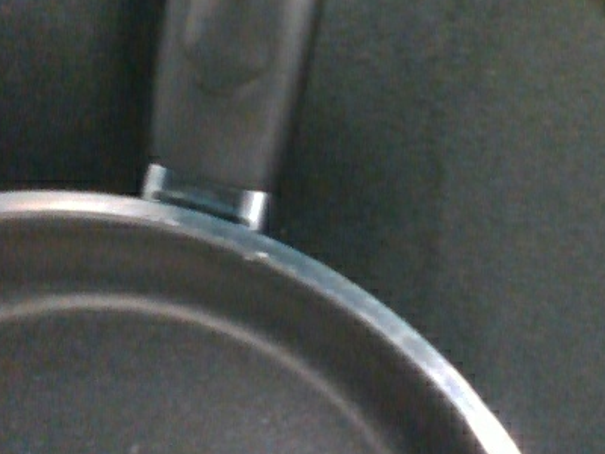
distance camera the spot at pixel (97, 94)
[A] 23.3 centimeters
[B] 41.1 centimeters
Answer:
[A]
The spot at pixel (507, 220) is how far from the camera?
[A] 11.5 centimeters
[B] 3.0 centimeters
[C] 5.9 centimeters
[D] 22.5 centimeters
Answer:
[D]
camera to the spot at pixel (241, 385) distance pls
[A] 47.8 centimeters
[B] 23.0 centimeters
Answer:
[B]
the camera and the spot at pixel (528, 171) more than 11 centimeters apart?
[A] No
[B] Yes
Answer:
[B]
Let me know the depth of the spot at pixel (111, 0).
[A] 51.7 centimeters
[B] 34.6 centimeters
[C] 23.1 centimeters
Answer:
[C]
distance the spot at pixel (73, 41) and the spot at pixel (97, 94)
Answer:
1.4 centimeters
